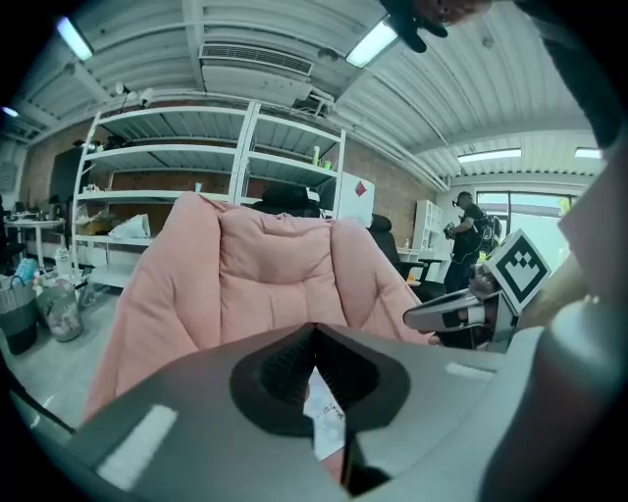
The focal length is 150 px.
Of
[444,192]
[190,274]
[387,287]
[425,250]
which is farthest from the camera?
[444,192]

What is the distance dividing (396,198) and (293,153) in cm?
229.5

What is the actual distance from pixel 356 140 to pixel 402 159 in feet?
3.465

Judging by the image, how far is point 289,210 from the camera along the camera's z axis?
3.591ft

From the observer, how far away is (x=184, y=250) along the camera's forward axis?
0.244m

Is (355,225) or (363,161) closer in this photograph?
(355,225)

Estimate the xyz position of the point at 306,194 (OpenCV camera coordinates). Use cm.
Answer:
(-5.7, -41.0, 105.1)

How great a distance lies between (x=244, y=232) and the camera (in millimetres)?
374

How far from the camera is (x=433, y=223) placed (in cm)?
307.0

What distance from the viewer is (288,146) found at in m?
1.693

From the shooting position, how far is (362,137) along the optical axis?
208.7 centimetres

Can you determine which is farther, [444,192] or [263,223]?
[444,192]

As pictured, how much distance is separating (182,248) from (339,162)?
5.384 ft

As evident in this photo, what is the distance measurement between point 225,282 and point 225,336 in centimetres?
12.6

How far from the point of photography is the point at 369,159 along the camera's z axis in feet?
8.014

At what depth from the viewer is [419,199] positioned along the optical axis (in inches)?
125.53

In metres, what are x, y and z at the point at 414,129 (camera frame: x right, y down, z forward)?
(1.817, -2.195, 1.949)
